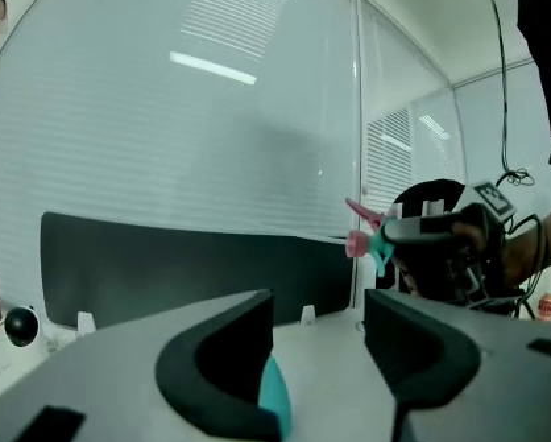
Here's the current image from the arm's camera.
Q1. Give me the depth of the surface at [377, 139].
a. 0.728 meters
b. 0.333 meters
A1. a. 0.728 meters

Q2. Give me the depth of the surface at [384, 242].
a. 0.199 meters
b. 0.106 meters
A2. a. 0.199 meters

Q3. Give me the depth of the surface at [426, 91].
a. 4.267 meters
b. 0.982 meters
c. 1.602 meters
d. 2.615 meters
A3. b. 0.982 meters

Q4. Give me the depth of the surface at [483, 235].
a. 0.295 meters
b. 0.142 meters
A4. b. 0.142 meters

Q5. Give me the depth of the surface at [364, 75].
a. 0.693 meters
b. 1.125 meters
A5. a. 0.693 meters

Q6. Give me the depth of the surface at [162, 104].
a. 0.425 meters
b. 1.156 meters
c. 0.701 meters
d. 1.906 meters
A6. a. 0.425 meters

